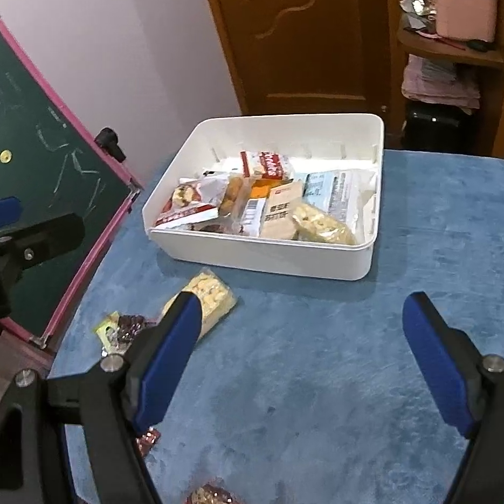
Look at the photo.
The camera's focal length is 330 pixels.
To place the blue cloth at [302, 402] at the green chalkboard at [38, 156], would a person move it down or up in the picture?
up
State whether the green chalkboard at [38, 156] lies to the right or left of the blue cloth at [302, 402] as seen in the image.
left
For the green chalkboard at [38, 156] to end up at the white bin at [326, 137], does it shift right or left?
right
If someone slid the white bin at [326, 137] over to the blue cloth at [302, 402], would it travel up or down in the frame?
down
